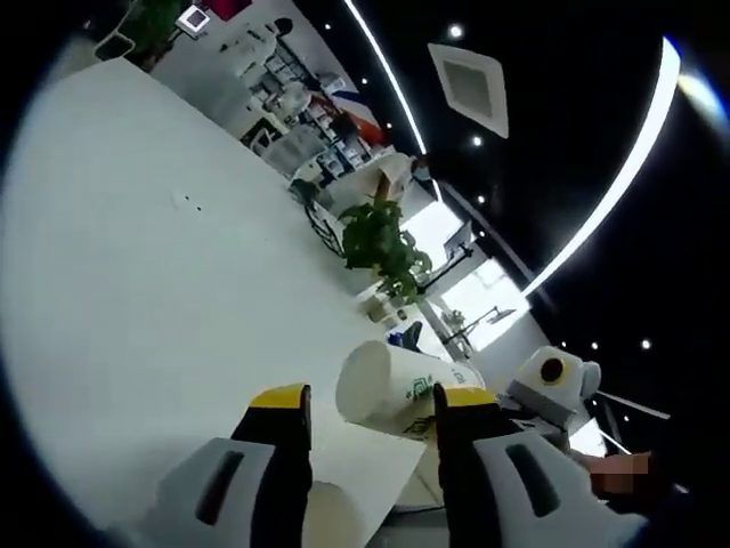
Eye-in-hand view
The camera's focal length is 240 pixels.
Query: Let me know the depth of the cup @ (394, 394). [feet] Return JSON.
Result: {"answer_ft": 0.4}
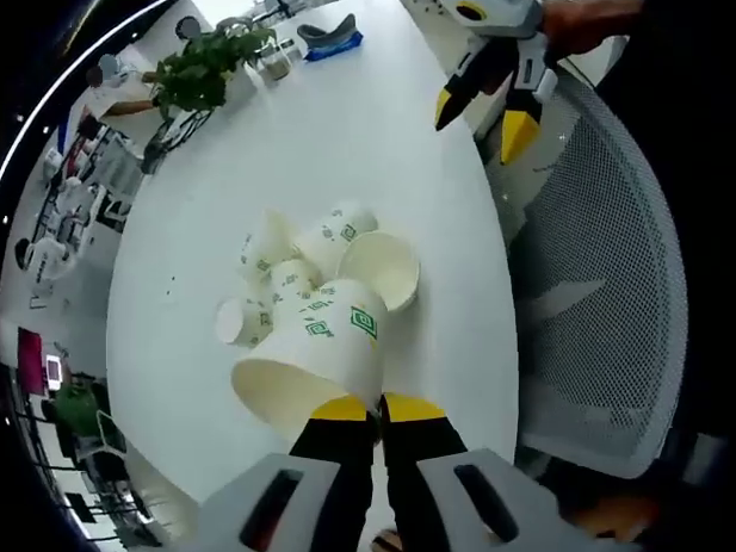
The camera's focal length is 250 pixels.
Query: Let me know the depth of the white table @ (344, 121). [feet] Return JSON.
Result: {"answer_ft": 1.3}
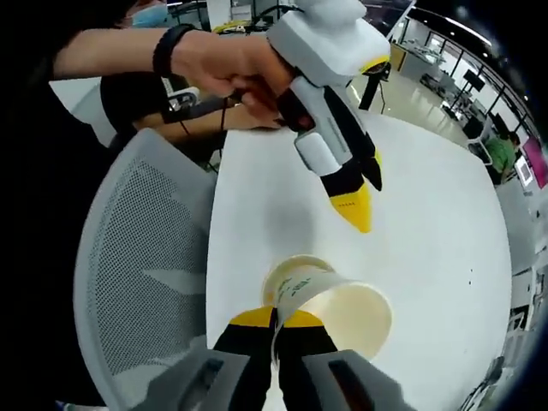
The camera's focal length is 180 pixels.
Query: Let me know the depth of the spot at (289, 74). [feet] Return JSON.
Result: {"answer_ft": 0.3}
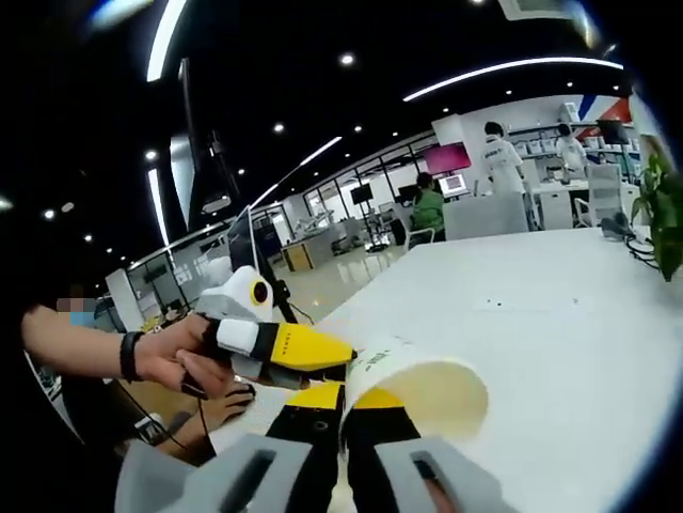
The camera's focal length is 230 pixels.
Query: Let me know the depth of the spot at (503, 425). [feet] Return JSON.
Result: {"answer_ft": 0.6}
